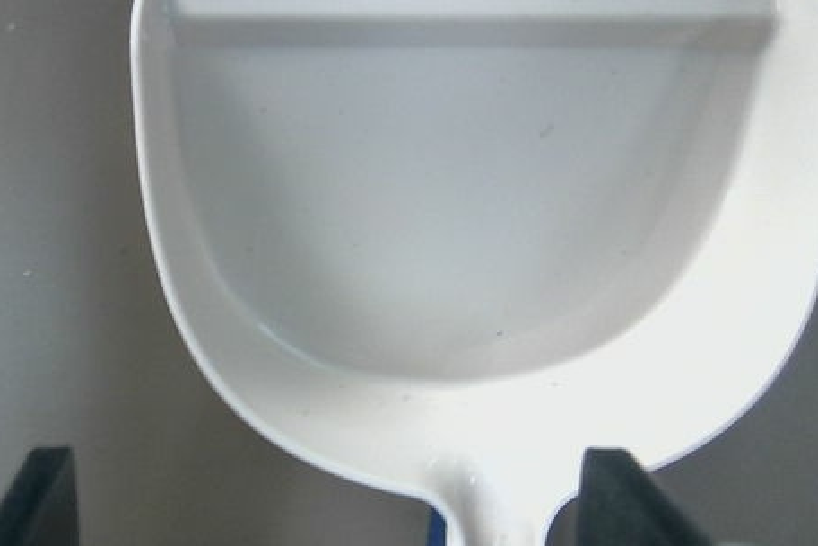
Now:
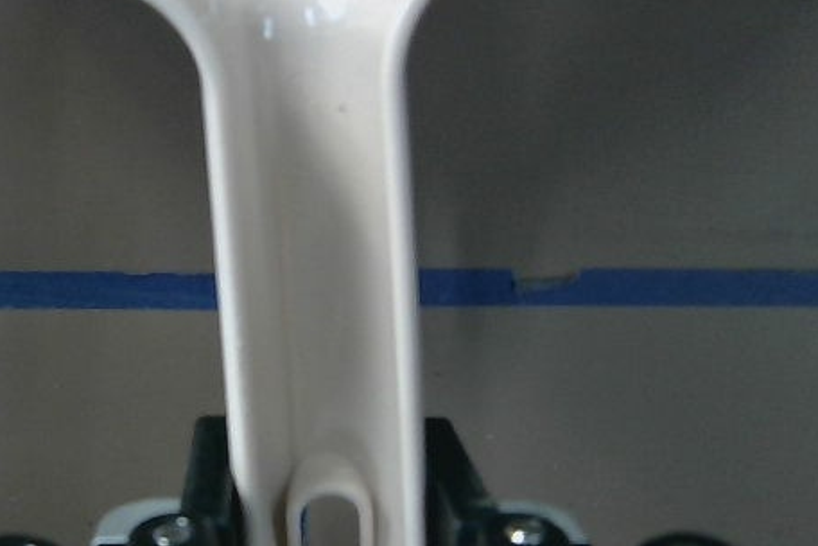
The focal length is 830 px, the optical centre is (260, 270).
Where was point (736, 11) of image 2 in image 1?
[717, 463]
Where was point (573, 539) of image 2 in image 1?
on the gripper
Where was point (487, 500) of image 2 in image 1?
on the gripper
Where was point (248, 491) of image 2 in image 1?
out of view
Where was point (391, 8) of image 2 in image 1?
[550, 503]
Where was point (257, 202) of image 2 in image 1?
out of view
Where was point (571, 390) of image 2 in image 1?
out of view
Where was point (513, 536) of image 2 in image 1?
on the gripper
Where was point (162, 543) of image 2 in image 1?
on the gripper
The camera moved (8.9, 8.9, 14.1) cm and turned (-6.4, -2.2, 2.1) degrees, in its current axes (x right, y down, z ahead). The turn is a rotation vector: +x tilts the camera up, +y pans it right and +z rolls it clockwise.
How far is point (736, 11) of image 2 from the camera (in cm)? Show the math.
Match in image 1: (717, 463)
Lens distortion: small
With the camera's turn undone = (717, 463) rotated by (6.4, 2.2, -2.1) degrees = (756, 353)
Disparity in y = 353 - 11 = 342 px
Pixels from centre = 353 - 270 = 83 px
Depth = (focal length * move down - pixels from centre * move ahead) / disparity = (830 * 8.9 - 83 * 14.1) / 342 = (7387 - 1170.3) / 342 = 6216.7 / 342 = 18.2 cm
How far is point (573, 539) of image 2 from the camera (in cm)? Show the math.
Match in image 1: it moves with the camera, so can't triangulate
Estimated depth ~ 10.6 cm
